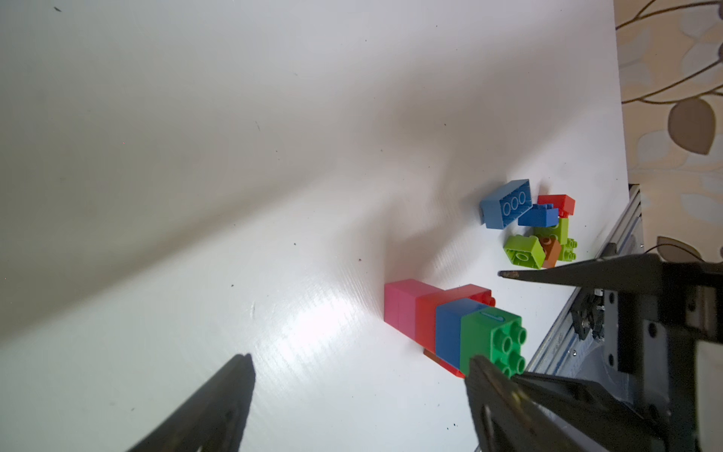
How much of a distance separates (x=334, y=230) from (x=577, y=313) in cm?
45.6

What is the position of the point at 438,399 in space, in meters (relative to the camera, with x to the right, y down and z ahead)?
(0.079, 0.166, 0.257)

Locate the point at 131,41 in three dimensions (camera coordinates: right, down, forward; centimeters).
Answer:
(-11.3, -8.5, 12.4)

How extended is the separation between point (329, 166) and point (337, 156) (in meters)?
0.010

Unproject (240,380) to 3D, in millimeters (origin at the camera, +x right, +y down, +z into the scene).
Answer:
(-41, 50, 86)

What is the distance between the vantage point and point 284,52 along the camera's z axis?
16.1 cm

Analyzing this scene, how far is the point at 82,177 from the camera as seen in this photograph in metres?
0.118

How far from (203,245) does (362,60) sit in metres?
0.163

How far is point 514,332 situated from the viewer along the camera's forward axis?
5.90 inches

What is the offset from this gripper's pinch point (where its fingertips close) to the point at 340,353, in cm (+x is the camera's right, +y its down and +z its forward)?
(-1.6, 4.2, 9.9)

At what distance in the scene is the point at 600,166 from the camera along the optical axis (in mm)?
450

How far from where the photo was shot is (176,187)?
5.37 inches

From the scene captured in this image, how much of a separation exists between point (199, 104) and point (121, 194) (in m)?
0.058

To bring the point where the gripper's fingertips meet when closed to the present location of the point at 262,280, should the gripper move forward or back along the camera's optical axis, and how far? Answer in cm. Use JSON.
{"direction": "forward", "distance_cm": 6.7}

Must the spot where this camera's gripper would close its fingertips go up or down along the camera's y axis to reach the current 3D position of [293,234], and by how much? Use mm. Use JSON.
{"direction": "up", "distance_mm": 44}

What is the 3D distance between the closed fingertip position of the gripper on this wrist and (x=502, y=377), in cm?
4.8

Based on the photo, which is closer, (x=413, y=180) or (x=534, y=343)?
(x=413, y=180)

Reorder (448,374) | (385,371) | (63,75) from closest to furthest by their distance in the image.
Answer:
1. (63,75)
2. (385,371)
3. (448,374)

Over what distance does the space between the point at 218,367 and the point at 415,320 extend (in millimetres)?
131

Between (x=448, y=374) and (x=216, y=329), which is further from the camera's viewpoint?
(x=448, y=374)

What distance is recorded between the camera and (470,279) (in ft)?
0.902

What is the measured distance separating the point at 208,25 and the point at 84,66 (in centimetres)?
6.0

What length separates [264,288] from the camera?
6.41 inches

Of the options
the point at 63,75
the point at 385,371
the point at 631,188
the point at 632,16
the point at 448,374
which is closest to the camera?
the point at 63,75

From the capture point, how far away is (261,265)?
0.161 meters

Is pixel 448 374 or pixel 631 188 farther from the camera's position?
pixel 631 188

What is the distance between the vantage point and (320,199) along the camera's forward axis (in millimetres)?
180
